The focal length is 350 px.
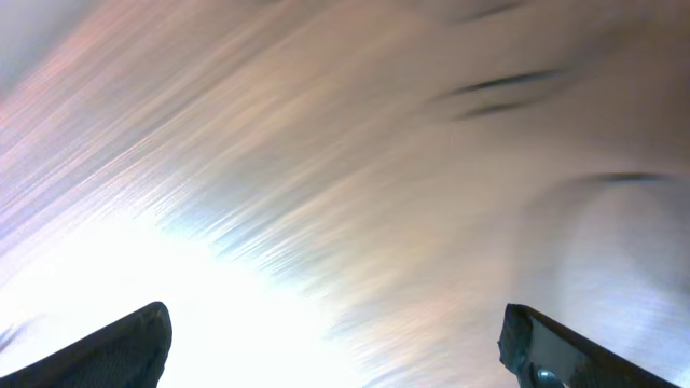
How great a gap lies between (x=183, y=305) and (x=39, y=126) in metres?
0.20

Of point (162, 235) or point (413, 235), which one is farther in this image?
point (162, 235)

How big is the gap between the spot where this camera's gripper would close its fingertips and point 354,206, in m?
0.17

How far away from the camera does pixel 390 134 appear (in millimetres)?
264

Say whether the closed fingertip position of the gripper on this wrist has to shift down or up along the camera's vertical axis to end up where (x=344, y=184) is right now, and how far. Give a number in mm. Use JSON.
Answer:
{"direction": "up", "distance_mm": 41}

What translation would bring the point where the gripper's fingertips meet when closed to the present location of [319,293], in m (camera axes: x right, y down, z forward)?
(-0.017, 0.043, 0.175)

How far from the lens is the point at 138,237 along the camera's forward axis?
11.49 inches

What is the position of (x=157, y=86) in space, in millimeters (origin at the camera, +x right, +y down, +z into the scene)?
(-154, -89, 290)

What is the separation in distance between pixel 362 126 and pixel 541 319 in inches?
8.03

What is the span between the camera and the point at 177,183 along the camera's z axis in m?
0.29

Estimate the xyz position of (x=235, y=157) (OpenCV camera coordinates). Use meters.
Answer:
(-0.085, -0.028, 0.281)

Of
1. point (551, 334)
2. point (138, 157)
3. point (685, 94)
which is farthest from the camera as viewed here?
point (138, 157)

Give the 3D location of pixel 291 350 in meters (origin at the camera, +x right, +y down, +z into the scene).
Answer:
(-0.039, 0.124, 0.273)

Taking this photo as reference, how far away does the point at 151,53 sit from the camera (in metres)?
0.29

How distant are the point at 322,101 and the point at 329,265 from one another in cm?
12.7

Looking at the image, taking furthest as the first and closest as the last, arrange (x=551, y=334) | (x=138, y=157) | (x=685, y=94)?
(x=138, y=157), (x=685, y=94), (x=551, y=334)

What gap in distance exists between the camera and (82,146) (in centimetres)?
30.0

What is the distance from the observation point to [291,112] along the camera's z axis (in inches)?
10.81

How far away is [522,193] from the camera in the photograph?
251mm

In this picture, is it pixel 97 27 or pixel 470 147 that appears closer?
pixel 470 147

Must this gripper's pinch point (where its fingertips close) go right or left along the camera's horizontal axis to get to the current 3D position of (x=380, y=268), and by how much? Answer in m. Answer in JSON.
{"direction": "right", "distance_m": 0.029}

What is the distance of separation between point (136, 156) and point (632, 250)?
0.39m

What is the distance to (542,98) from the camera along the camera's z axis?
24.9 centimetres

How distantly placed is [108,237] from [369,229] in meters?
0.22

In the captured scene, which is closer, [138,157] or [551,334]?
[551,334]

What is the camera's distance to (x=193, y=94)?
0.29 metres

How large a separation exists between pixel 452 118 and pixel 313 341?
200mm
